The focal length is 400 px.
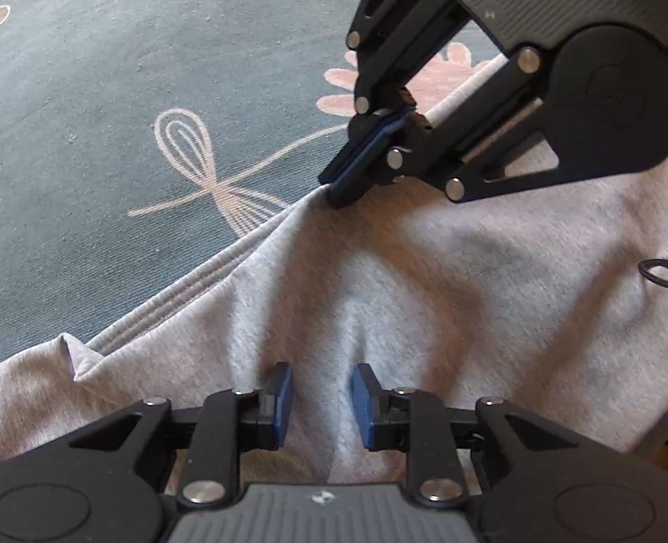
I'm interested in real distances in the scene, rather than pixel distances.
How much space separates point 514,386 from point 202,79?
231 millimetres

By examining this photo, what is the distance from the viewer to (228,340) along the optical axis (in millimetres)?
148

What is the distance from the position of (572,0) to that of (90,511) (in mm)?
148

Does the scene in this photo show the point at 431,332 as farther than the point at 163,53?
No

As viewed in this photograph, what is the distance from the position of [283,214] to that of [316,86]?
0.337ft

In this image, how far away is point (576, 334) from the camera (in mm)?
160

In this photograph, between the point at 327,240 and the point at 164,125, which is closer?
the point at 327,240

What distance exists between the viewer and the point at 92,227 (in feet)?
0.578

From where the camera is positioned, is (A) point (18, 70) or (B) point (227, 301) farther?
(A) point (18, 70)

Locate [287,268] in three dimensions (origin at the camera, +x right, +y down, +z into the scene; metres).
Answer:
(-0.018, -0.001, 0.154)

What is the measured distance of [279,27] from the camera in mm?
230

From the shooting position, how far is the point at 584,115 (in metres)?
0.084

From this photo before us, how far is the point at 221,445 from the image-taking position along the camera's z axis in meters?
0.074

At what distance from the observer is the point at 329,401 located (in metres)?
0.150

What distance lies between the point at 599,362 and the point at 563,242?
6.1 cm

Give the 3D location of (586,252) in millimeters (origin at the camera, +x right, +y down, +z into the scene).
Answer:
(123, -10, 169)

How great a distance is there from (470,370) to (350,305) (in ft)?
0.186

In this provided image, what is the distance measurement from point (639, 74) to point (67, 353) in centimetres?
21.3

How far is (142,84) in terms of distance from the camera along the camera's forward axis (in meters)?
0.204

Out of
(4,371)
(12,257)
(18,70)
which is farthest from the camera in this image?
(18,70)

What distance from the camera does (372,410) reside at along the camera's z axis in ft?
0.331

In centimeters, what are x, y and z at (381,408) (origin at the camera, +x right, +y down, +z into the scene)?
(1.2, 3.6, 10.1)

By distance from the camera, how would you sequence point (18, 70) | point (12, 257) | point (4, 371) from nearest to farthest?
point (4, 371) → point (12, 257) → point (18, 70)
